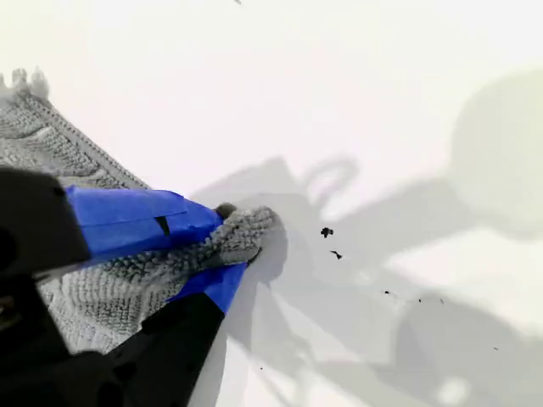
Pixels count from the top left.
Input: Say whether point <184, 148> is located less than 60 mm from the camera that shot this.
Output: no
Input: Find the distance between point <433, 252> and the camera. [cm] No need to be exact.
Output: 12 cm
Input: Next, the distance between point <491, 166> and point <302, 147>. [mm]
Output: 55 mm
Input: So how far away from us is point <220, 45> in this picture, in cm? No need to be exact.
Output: 11 cm
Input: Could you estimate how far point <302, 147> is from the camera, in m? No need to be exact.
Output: 0.12 m
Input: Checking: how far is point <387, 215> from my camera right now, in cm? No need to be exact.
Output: 12 cm
